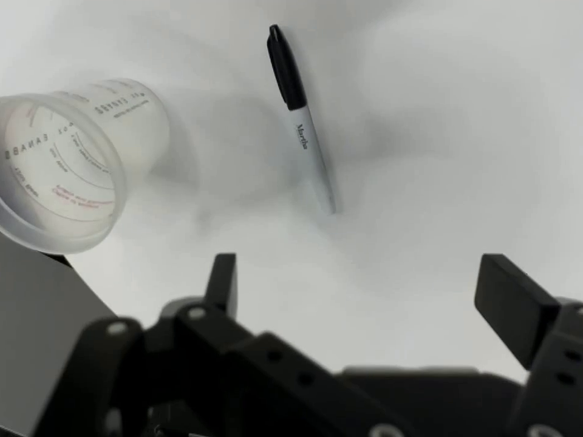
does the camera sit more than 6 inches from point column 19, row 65 yes
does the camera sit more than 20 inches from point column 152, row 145 no
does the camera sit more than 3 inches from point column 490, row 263 yes
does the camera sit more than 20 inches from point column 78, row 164 no
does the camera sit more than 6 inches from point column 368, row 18 yes
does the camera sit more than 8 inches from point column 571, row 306 no
